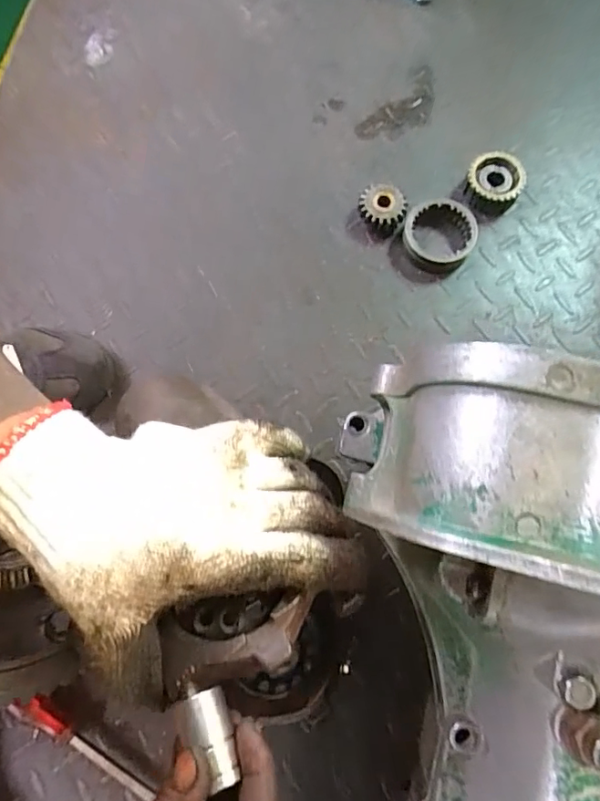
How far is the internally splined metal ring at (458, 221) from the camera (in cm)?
49.9
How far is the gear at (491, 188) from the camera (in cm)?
51.3
